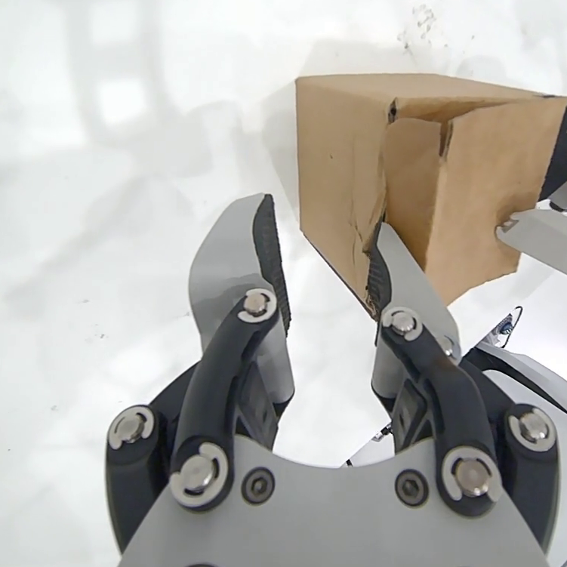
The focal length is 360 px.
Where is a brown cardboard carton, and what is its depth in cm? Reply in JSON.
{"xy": [445, 158], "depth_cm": 11.2}
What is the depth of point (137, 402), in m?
0.210
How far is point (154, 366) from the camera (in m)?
0.204
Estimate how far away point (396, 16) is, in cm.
17.0
